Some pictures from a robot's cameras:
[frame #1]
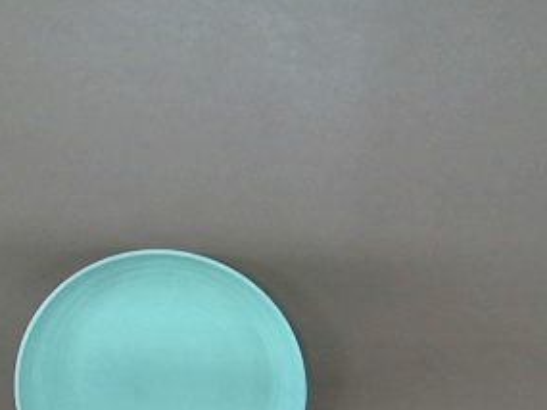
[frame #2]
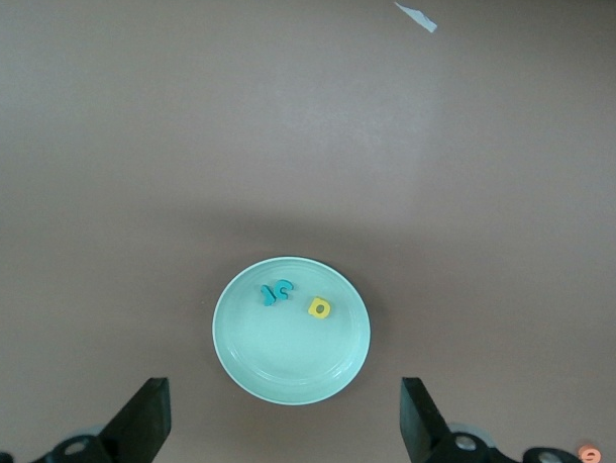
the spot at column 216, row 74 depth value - 46.5 centimeters
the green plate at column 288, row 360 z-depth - 51.5 centimeters
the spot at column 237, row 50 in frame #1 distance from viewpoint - 49.6 centimeters
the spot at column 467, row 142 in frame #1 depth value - 51.2 centimeters
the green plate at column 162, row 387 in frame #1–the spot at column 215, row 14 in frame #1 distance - 25.7 centimeters
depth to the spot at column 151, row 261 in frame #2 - 50.7 centimeters
